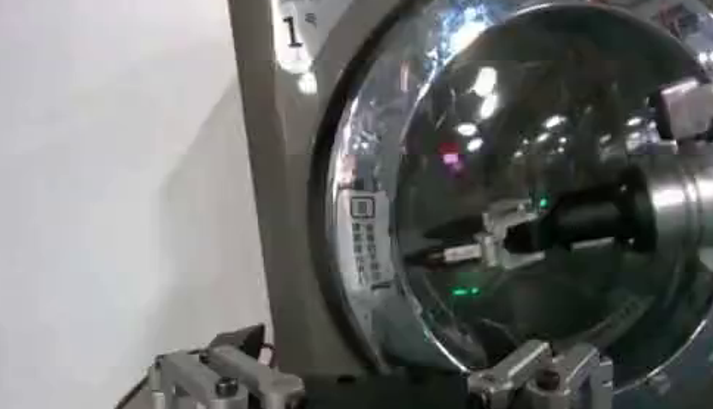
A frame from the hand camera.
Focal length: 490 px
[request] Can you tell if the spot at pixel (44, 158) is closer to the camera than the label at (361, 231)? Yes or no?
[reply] No
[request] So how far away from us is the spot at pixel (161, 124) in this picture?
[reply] It's 127.5cm away.
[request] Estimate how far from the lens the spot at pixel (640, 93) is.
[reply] I'd estimate 57.1cm.
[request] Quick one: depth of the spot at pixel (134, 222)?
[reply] Roughly 127.0cm from the viewpoint.
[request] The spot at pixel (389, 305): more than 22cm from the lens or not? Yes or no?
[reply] Yes
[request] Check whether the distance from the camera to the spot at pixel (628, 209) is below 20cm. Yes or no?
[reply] No
